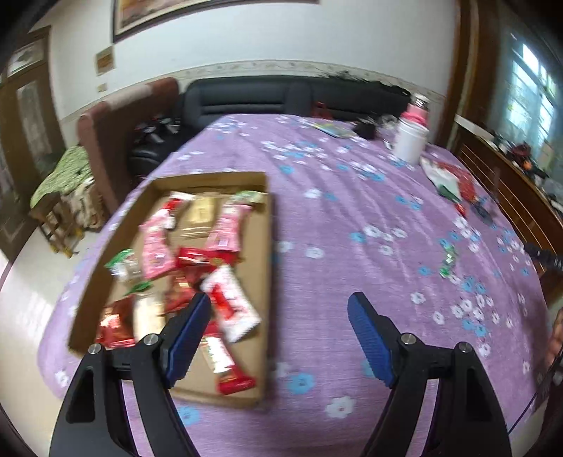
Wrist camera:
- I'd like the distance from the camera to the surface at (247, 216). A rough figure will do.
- 12 inches
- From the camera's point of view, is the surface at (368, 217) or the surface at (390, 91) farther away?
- the surface at (390, 91)
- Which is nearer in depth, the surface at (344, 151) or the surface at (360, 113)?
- the surface at (344, 151)
